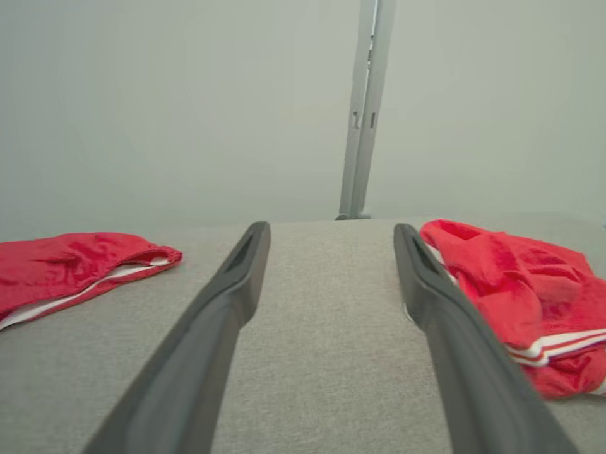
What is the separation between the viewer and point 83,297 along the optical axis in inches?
11.93

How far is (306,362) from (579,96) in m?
1.051

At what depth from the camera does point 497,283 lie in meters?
0.247

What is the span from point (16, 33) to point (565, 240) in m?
1.017

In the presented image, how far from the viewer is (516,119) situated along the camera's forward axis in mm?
795

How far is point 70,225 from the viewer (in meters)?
0.706

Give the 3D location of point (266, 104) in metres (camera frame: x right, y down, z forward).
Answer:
(-0.079, -0.268, 0.672)

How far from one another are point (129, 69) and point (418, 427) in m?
0.723

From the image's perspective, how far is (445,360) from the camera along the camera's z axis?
0.067 metres

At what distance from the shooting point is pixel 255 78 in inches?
25.40

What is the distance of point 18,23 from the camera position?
0.530 meters

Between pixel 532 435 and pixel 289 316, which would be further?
pixel 289 316

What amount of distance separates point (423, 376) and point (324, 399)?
82 mm

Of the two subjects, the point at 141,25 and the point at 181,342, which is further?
the point at 141,25

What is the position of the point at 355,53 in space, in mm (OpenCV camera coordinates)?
(114, -381, 658)

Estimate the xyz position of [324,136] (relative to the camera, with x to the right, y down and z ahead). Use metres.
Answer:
(0.051, -0.215, 0.727)

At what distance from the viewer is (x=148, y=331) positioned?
0.902 feet

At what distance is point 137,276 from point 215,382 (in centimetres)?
30.4

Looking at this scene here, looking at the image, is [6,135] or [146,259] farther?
[6,135]

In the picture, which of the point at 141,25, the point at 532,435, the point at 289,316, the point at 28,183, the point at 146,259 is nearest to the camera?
the point at 532,435

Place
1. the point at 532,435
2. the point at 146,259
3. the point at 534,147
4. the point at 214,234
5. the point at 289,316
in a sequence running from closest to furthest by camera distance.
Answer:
the point at 532,435
the point at 289,316
the point at 146,259
the point at 214,234
the point at 534,147

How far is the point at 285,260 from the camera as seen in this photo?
380 millimetres

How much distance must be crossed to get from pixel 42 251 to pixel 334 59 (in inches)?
24.19
